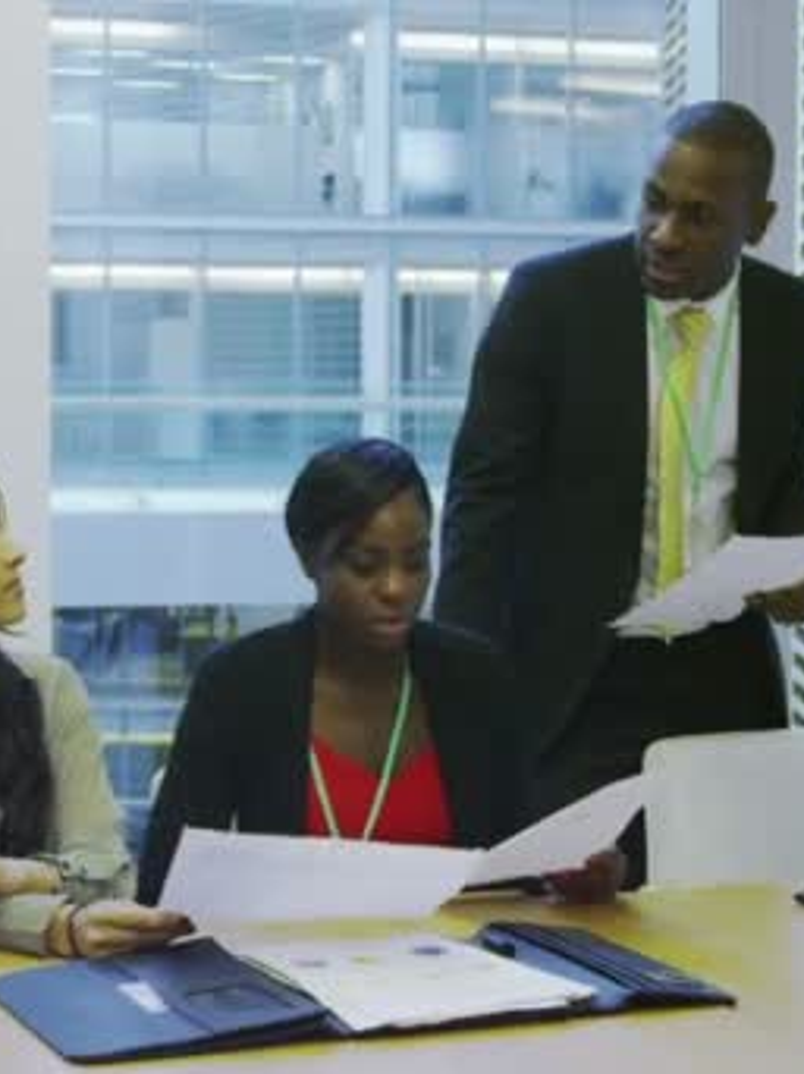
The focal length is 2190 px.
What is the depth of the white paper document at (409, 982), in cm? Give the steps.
Edge pixels: (227, 942), (592, 994)
Actual size ≈ 36.0 cm
Size in the image = √((592 − 227)² + (994 − 942)²) = 369 px
Distance = focal length × actual size / size in the image = 2190 × 36.0 / 369 = 213.7 cm
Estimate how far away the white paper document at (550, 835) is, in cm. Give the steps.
Edge pixels: (466, 887), (645, 795)
Actual size ≈ 21.7 cm
Size in the image = √((645 − 466)² + (887 − 795)²) = 201 px
Distance = focal length × actual size / size in the image = 2190 × 21.7 / 201 = 236.4 cm
